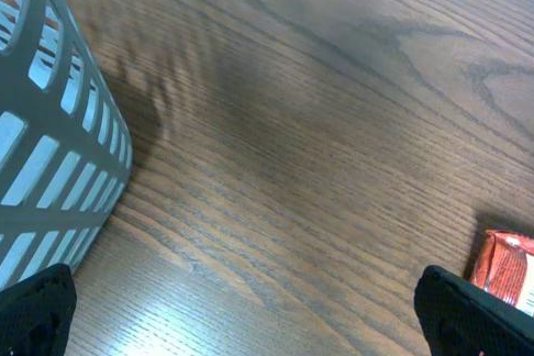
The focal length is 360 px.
forward gap from the fingertips along the gripper's axis to the orange wrapper at (x=519, y=264) = 4.6 inches.
the orange wrapper at (x=519, y=264) offset from gripper (L/R) = Right 7.5 inches.
